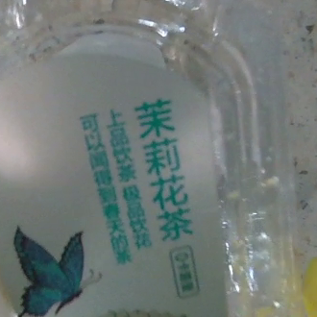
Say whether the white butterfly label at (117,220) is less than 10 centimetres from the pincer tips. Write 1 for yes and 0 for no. 1
